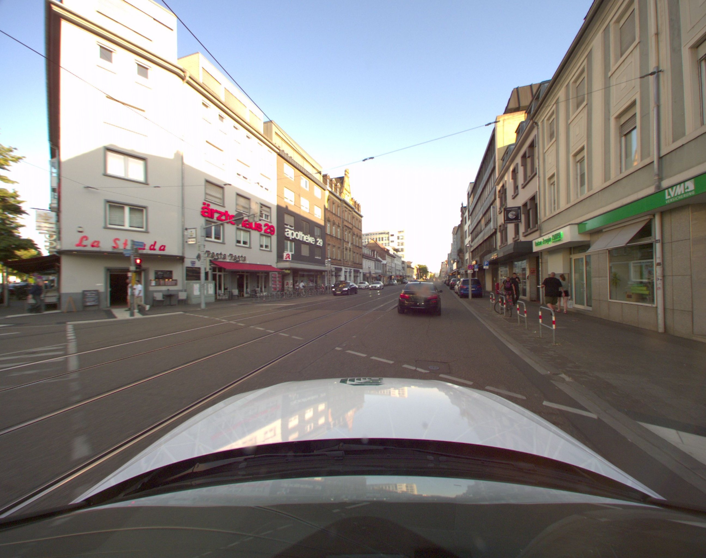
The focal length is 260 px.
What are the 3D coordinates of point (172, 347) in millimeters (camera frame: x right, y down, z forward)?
(-4281, 1607, 6111)

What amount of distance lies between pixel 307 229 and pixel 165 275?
68.5ft

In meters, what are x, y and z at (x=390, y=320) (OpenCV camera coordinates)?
(1.23, 1.62, 10.00)

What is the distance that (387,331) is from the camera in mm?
7876

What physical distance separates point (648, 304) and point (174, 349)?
1277 centimetres

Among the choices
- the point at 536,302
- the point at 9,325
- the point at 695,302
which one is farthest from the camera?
the point at 536,302

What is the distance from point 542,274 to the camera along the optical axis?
15415mm

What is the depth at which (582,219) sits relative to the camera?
11.2 meters

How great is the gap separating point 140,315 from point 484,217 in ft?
123

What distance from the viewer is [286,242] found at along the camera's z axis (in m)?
31.4

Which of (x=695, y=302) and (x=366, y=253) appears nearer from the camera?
(x=695, y=302)

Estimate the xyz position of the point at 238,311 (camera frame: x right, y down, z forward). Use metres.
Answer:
(-6.51, 1.82, 14.41)

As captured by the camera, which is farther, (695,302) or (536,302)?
(536,302)

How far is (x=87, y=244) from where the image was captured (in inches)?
588

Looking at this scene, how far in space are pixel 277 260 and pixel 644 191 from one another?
27748mm

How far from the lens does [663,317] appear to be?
282 inches

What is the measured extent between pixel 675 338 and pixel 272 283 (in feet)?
91.4

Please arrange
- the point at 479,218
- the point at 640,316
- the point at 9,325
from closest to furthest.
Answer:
the point at 640,316, the point at 9,325, the point at 479,218

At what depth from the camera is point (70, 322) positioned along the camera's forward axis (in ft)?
36.7

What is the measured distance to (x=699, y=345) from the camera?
5.84 meters

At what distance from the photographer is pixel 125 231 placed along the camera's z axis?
1617 cm

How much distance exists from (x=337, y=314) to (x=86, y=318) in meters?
11.6
